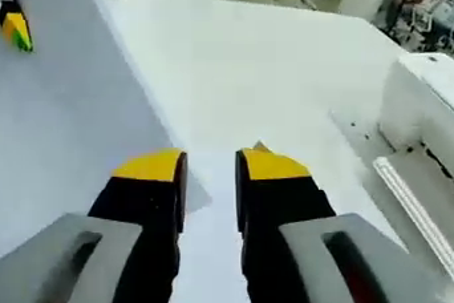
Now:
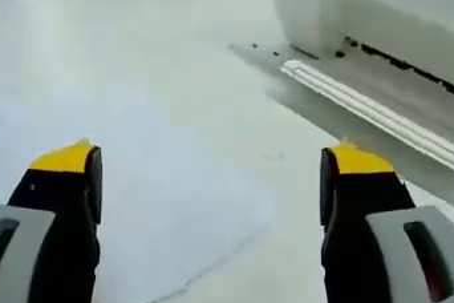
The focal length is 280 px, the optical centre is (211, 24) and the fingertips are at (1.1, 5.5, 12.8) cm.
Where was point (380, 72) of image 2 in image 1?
[432, 174]
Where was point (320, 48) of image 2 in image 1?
[400, 144]
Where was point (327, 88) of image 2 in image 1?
[397, 187]
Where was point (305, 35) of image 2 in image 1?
[393, 130]
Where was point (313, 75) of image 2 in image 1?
[391, 173]
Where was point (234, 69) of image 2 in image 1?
[330, 141]
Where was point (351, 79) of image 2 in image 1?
[411, 177]
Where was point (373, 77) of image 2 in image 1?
[427, 178]
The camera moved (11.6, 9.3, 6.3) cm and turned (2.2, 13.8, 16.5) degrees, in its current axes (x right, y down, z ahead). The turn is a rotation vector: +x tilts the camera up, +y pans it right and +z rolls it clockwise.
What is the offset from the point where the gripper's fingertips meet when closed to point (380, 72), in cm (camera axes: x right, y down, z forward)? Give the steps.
Match in image 1: (432, 174)
Lens distortion: too large to triangulate
Estimated depth: about 30.2 cm
Right of the camera: about 21.2 cm
Down from the camera: about 6.0 cm
Offset = (right, down, depth) - fingertips = (21.2, 6.0, 30.2) - (1.1, 5.5, 12.8) = (20.1, 0.5, 17.4) cm
Between the fingers? no
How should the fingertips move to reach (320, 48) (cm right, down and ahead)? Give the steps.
Match in image 1: (400, 144)
Lens distortion: too large to triangulate
Estimated depth: about 34.4 cm
Right of the camera: about 14.2 cm
Down from the camera: about 3.1 cm
Offset = (right, down, depth) - fingertips = (14.2, 3.1, 34.4) - (1.1, 5.5, 12.8) = (13.1, -2.4, 21.6) cm
Between the fingers? no
